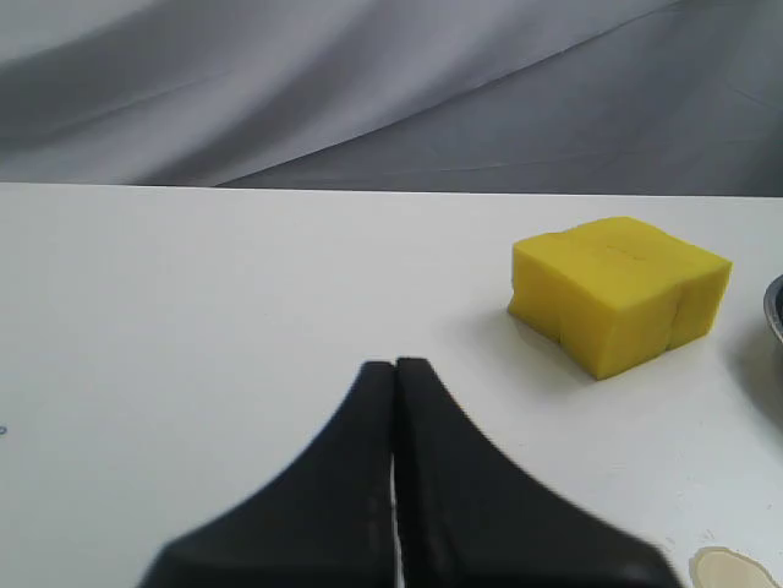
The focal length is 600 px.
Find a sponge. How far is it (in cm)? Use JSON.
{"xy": [617, 292], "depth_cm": 39.3}
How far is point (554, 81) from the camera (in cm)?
119.3
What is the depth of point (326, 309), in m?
0.477
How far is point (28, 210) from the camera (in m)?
0.624
